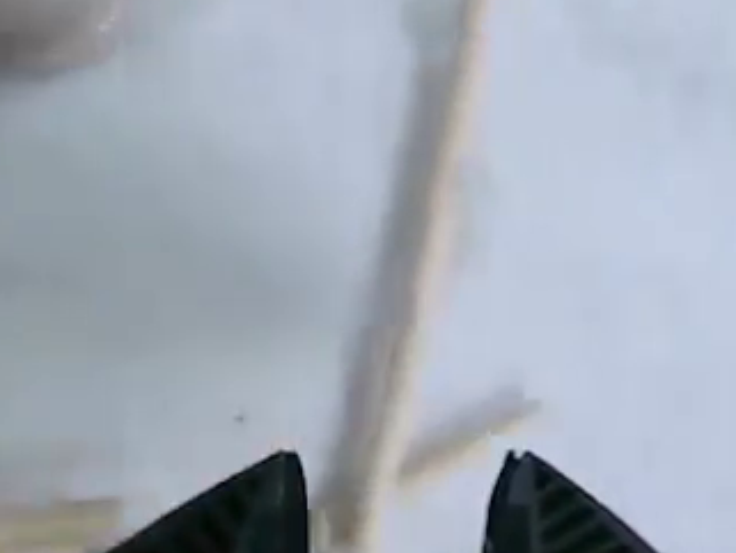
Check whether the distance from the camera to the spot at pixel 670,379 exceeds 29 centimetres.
Nope.

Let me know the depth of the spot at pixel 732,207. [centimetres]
17.3 centimetres.

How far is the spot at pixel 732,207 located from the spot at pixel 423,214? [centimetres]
5.2 centimetres.

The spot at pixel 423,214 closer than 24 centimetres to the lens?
Yep.

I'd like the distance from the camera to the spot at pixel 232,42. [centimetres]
16.8 centimetres.

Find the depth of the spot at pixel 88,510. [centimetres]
16.6 centimetres.

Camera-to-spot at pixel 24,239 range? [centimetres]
16.7 centimetres.

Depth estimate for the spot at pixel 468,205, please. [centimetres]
17.1 centimetres.

